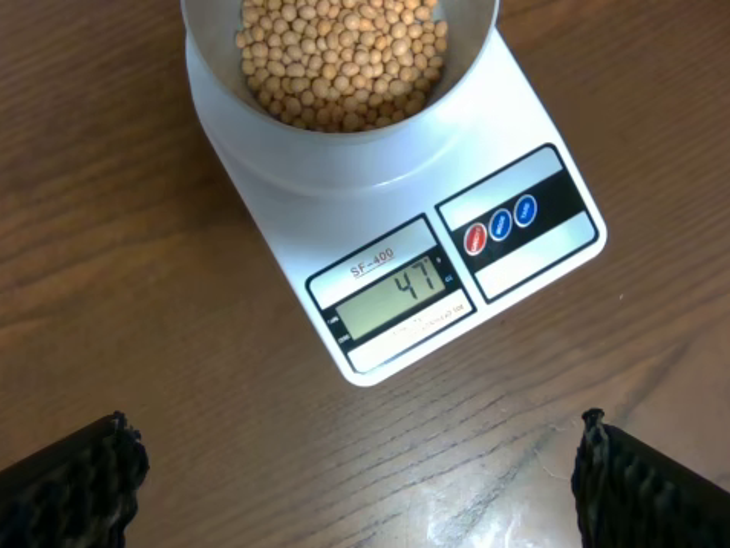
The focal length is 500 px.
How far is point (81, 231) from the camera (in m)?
0.261
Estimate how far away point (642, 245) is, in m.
0.265
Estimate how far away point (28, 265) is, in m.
0.260
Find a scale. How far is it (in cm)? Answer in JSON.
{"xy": [412, 251], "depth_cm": 24.3}
